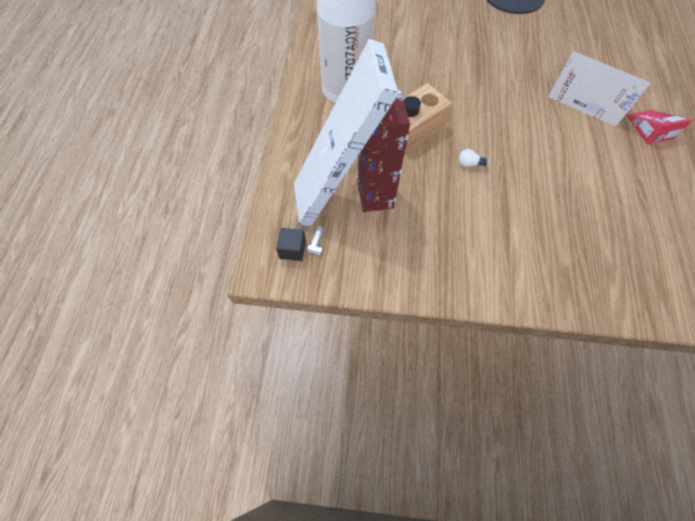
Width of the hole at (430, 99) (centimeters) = 2
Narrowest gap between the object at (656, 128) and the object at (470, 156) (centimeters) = 22
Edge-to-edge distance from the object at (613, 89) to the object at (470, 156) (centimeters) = 16
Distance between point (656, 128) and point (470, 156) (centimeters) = 25
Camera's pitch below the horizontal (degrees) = 64
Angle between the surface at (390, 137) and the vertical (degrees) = 0
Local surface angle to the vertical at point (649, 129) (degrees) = 0
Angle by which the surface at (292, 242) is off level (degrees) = 0
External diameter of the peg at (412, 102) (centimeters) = 2
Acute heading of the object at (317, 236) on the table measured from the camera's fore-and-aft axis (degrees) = 16
